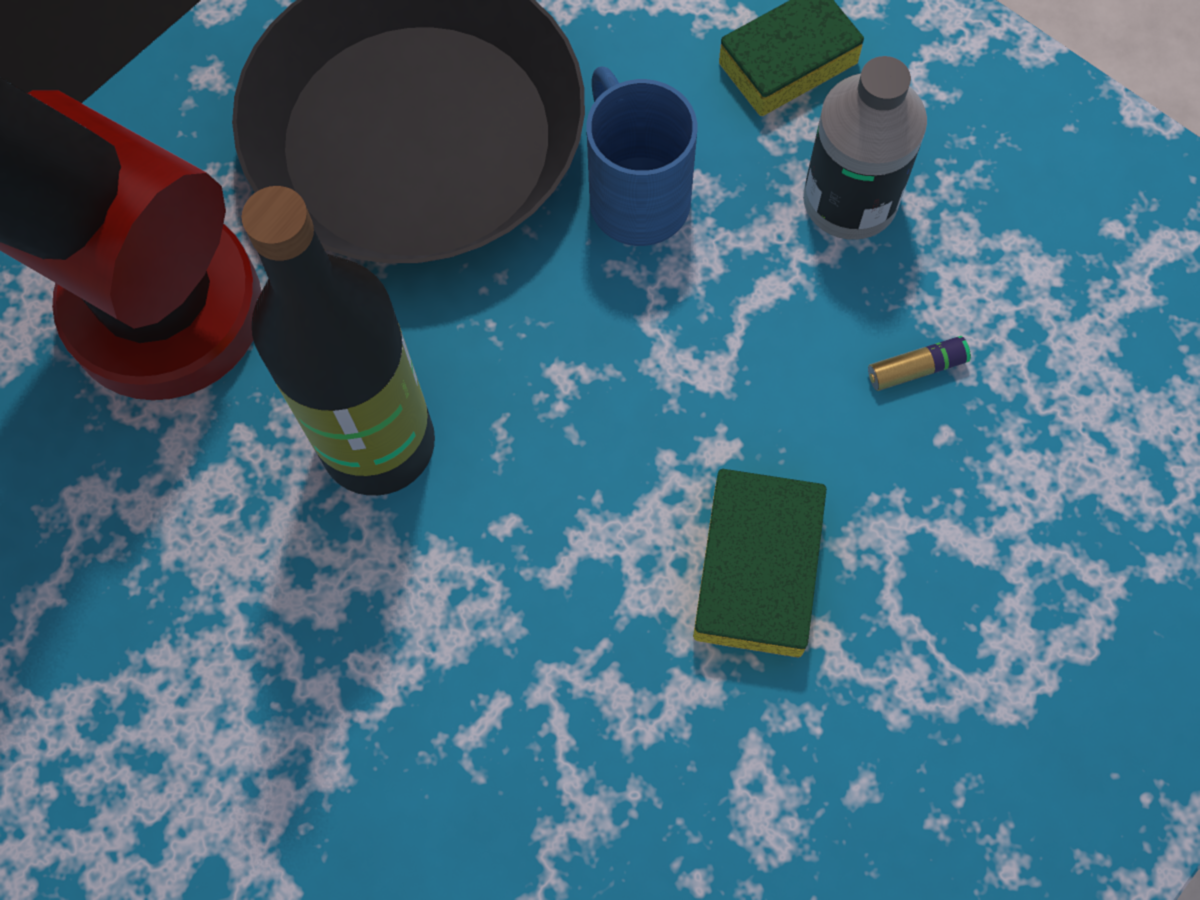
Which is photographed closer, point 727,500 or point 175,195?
point 175,195

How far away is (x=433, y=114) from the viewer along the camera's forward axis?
1038 mm

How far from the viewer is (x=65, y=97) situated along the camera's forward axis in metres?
0.86

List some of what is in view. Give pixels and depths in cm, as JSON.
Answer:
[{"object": "battery", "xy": [919, 363], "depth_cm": 95.2}, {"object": "pan", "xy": [410, 120], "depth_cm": 103.6}]

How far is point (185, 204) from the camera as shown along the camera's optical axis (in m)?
0.84

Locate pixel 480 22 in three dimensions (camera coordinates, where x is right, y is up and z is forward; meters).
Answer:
(-0.086, 0.307, 1.051)

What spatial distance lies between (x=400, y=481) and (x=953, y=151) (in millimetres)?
450

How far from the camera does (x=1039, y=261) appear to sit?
3.266ft

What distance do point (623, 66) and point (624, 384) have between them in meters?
0.25

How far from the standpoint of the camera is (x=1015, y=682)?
89.8 cm

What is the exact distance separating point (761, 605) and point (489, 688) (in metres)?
0.17

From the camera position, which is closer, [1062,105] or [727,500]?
[727,500]

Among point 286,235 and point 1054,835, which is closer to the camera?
point 286,235

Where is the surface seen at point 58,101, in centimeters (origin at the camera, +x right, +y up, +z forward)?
(-31.3, 20.1, 84.5)

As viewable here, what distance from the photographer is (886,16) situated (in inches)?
41.93

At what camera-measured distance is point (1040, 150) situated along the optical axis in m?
1.02

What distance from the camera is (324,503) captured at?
944mm

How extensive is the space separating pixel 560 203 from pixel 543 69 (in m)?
0.10
